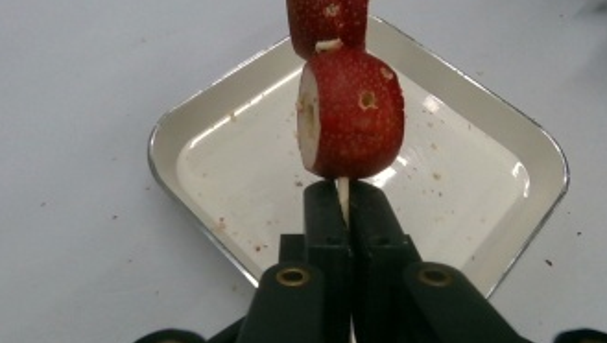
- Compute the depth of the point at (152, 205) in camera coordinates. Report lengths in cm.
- 17.6 cm
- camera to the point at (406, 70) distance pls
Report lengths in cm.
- 22.6 cm
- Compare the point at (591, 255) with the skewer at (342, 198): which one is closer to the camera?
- the skewer at (342, 198)
